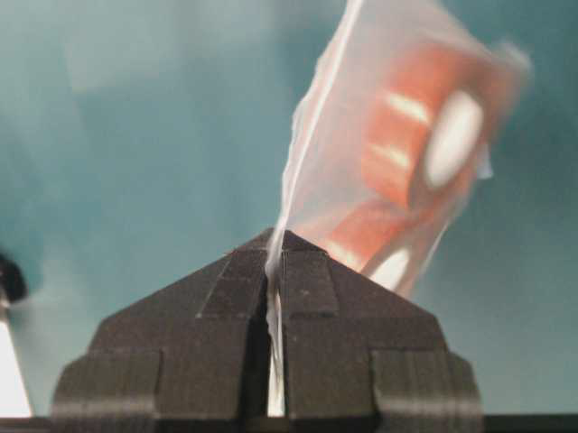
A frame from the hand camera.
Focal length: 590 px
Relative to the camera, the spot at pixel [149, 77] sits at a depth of 37.5 centimeters.
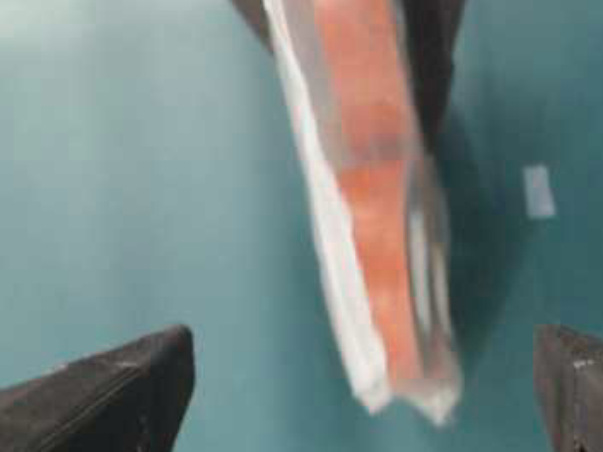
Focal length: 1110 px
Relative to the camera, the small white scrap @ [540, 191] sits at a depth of 38.8 centimeters.
